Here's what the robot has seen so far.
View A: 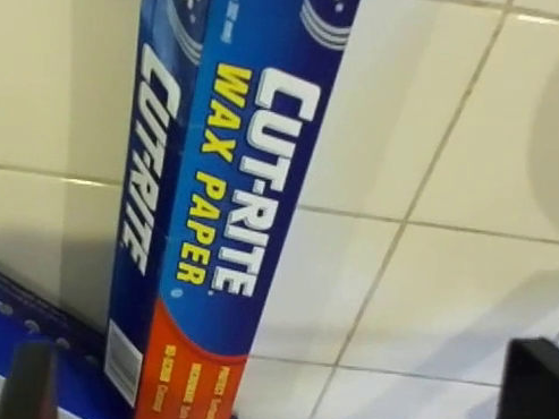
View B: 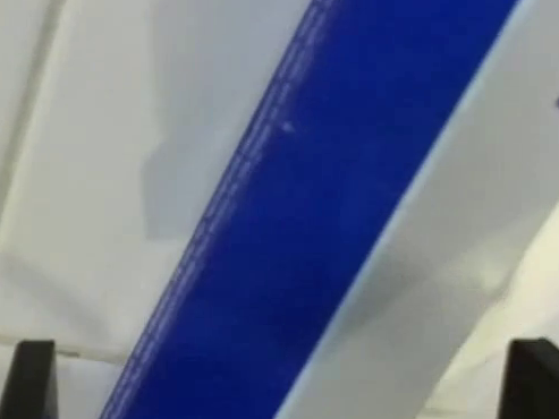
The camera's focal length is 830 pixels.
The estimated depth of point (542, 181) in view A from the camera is 406mm.
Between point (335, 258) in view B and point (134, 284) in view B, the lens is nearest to point (335, 258) in view B.
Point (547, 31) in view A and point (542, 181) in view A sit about 77mm from each other.
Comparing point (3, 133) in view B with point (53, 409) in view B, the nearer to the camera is point (53, 409) in view B.
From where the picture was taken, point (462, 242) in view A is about 428mm away.
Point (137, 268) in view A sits 354mm from the camera.
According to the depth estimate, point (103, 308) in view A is 443mm from the camera.
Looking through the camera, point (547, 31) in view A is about 356mm away.
